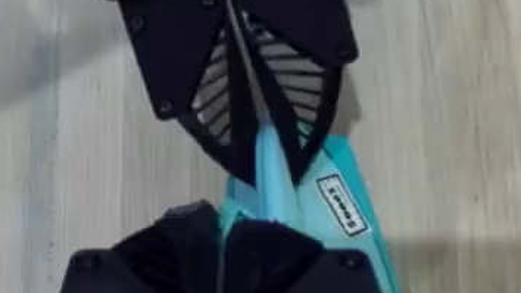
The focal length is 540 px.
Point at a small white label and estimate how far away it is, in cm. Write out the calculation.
Location: (331, 186)
Opposite edges: (326, 177), (358, 234)
Size in pixels = √((358 − 326)² + (234 − 177)²) = 65 px
Actual size ≈ 3.1 cm
Distance = focal length × actual size ÷ size in pixels = 540 × 3.1 ÷ 65 = 25.8 cm
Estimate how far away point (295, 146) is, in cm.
23.8
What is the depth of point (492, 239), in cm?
29.5
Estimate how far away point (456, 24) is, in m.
0.31
